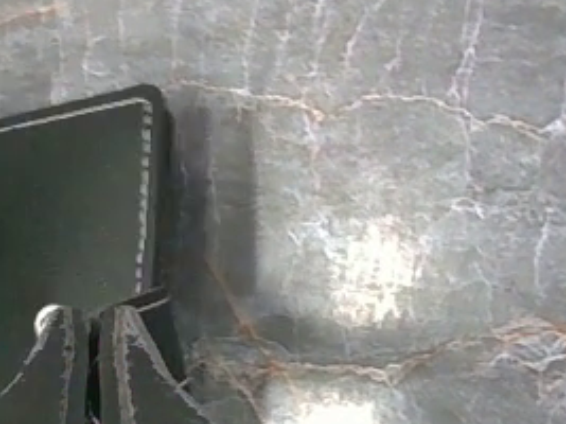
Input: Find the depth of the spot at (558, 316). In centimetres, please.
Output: 18.1
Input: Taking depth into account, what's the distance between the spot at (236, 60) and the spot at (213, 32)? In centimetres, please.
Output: 1.0
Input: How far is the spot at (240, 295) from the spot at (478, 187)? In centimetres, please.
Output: 5.6
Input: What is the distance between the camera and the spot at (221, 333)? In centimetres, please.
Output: 20.8
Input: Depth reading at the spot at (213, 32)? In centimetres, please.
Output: 21.9
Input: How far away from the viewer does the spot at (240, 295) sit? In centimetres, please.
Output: 20.8
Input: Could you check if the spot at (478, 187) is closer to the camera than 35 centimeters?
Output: Yes.
